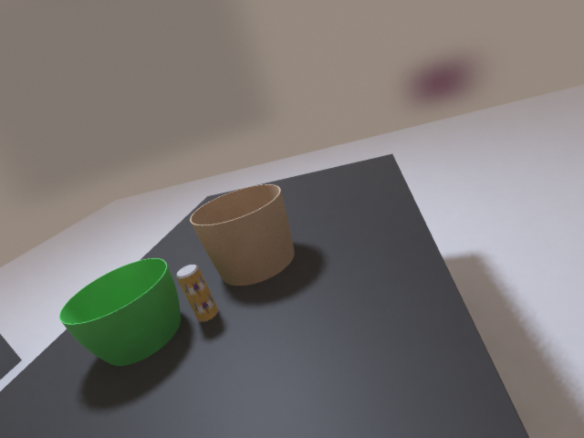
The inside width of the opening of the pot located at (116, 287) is 9.0in.
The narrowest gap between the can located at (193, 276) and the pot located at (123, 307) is 0.8in.
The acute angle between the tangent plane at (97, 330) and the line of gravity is 3 degrees.
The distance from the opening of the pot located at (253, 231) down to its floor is 7.5in.
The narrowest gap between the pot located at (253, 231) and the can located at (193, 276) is 3.1in.
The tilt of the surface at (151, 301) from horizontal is 87 degrees.
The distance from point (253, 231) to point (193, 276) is 6.9in.
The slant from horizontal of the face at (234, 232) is 87 degrees.
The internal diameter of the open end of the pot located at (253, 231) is 9.9in.
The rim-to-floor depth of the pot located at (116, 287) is 5.6in.
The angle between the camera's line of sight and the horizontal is 22 degrees.
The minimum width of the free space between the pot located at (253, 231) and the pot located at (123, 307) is 4.1in.
